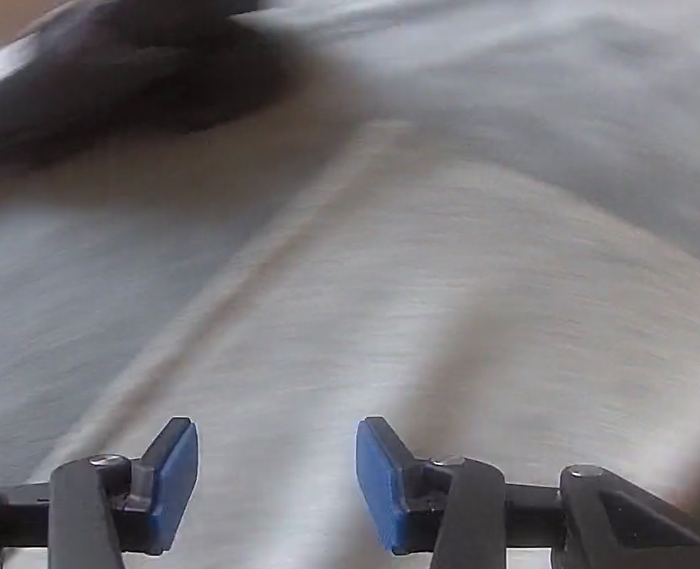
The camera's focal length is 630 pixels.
the point at (312, 89) depth value ... 42.3 cm
the point at (178, 291) depth value ... 30.8 cm
the point at (248, 453) depth value ... 24.3 cm
the point at (242, 257) depth value ... 32.0 cm
the point at (464, 320) depth value ... 27.7 cm
